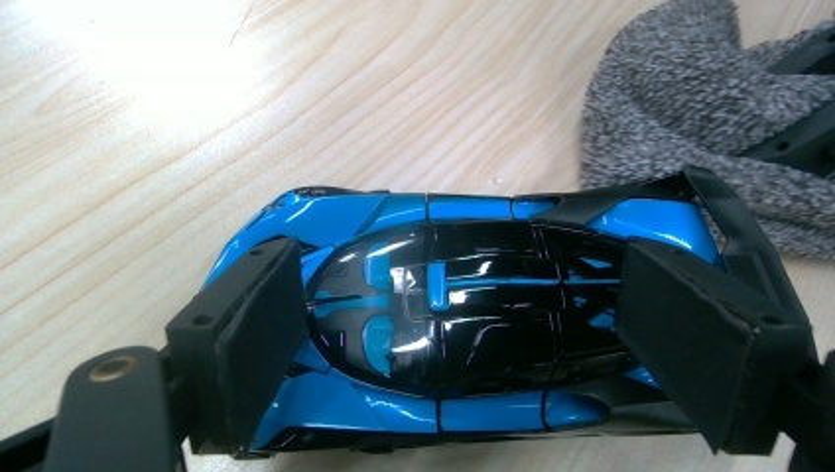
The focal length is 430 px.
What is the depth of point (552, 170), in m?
0.158
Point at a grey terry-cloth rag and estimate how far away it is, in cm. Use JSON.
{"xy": [688, 103], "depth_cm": 13.5}
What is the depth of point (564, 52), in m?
0.189
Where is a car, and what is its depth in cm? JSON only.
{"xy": [461, 349], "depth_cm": 9.4}
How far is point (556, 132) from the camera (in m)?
0.167
